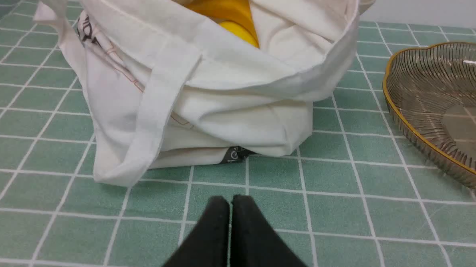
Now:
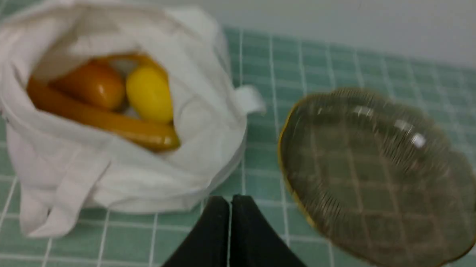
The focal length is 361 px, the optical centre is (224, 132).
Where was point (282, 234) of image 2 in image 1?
[412, 195]
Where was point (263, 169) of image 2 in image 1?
[367, 133]
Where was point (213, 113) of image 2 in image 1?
[307, 37]
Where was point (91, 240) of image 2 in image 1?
[173, 199]
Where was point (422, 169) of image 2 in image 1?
out of view
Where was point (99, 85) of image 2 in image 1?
hidden
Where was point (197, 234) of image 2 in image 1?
on the gripper
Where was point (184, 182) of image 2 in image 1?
[290, 71]
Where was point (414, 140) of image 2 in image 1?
out of view
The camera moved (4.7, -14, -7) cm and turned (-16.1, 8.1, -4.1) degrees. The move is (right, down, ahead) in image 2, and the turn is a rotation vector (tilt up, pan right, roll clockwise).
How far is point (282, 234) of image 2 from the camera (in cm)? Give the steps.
Same point in image 1: (412, 195)
Lens distortion: small
Without the rotation = (412, 195) rotated by (16.1, -8.1, 4.1) degrees = (348, 103)
Shift in y = 103 - 234 = -131 px
Pixels from centre = 103 - 132 = -29 px
Depth = (focal length × move down - pixels from centre × move ahead) / shift = (361 × (-14) - (-29) × (-7)) / (-131) = (-5054 - 203) / (-131) = -5257 / (-131) = 40.1 cm
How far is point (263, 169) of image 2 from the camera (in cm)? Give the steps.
Same point in image 1: (367, 133)
Lens distortion: small
Without the rotation = (367, 133) rotated by (16.1, -8.1, 4.1) degrees = (318, 40)
Shift in y = 40 - 169 = -129 px
Pixels from centre = 40 - 132 = -92 px
Depth = (focal length × move down - pixels from centre × move ahead) / shift = (361 × (-14) - (-92) × (-7)) / (-129) = (-5054 - 644) / (-129) = -5698 / (-129) = 44.2 cm
